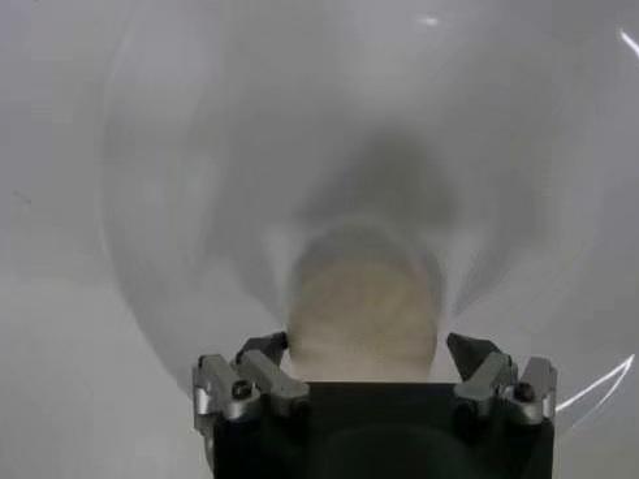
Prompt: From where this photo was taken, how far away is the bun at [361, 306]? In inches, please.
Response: approximately 9.3 inches

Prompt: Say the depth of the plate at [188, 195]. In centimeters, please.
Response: approximately 23.3 centimeters

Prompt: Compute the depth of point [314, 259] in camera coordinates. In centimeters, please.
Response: approximately 24.0 centimeters

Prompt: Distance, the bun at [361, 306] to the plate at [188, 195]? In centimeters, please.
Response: approximately 11.1 centimeters

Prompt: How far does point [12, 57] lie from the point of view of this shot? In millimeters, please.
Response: approximately 238 millimeters

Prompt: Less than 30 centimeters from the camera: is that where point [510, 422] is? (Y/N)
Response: Y

